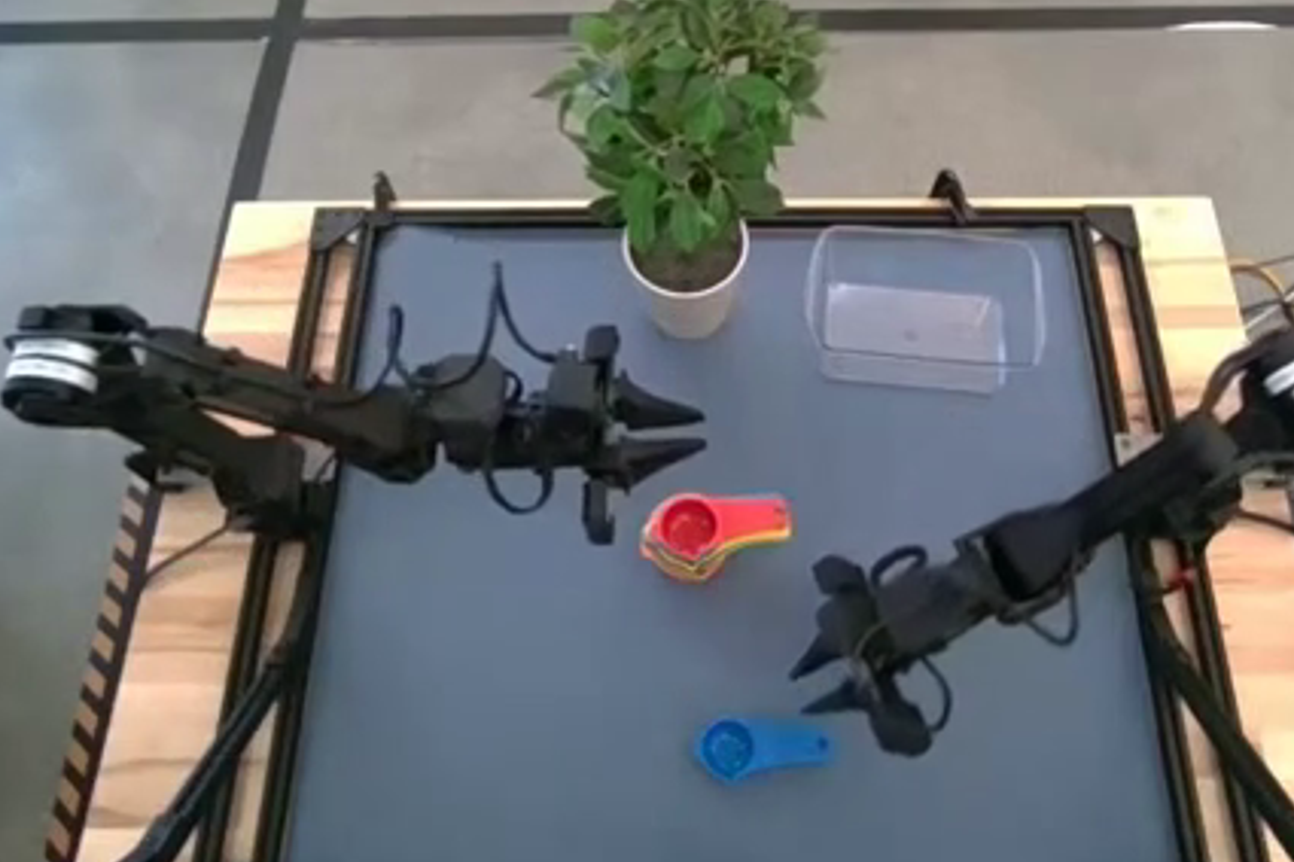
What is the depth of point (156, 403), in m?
0.701
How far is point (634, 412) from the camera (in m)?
0.827
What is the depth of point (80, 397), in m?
0.688
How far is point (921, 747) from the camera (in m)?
0.788
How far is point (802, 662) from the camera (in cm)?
87.7
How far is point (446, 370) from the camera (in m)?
0.738
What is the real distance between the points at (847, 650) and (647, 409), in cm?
25.6
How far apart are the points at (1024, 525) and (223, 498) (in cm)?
71.2
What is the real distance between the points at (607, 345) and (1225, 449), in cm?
47.9
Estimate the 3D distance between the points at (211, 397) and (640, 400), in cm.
32.7
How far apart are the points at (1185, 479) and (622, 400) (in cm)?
43.3
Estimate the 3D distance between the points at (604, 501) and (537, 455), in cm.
8.1
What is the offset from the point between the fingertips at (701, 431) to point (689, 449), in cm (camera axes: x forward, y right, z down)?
-1.0, -1.0, 1.4
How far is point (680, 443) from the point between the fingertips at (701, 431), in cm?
2.5
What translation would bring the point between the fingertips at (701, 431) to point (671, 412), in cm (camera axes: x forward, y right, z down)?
-0.1, -2.6, -1.5
